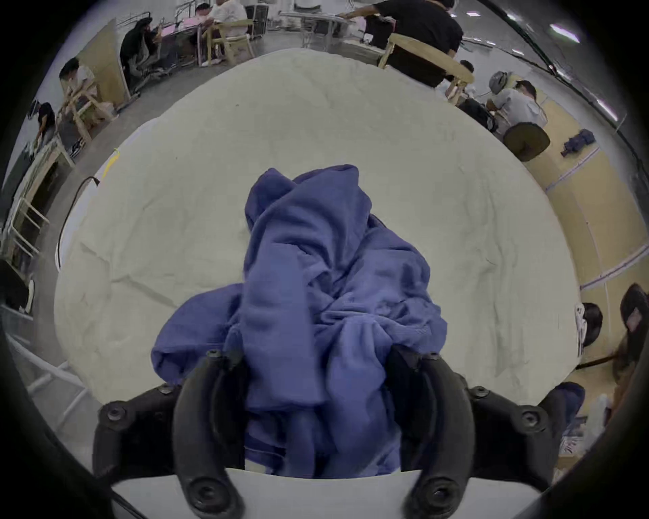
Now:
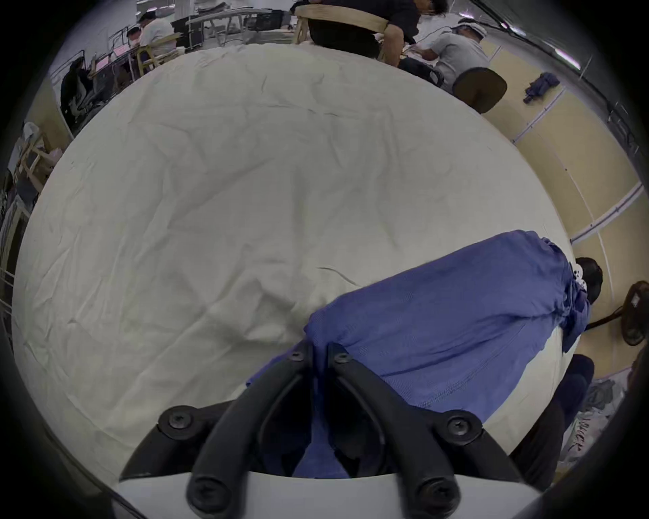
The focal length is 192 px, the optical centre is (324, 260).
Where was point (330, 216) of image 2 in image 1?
[483, 239]
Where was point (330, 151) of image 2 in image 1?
[475, 204]
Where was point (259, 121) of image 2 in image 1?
[441, 170]
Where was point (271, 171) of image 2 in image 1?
[461, 209]
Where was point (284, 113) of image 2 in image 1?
[449, 168]
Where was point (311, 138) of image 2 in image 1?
[466, 193]
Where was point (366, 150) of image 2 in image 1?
[485, 207]
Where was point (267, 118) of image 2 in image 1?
[444, 170]
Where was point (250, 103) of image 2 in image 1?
[428, 150]
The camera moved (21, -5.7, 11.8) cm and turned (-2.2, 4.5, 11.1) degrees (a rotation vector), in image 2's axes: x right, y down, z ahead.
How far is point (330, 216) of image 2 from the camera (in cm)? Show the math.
In image 1: (483, 239)
Lens distortion: too large to triangulate
Estimated depth ≈ 12.8 cm
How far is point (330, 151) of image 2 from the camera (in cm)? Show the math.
In image 1: (475, 204)
Lens distortion: too large to triangulate
Estimated depth ≈ 15.3 cm
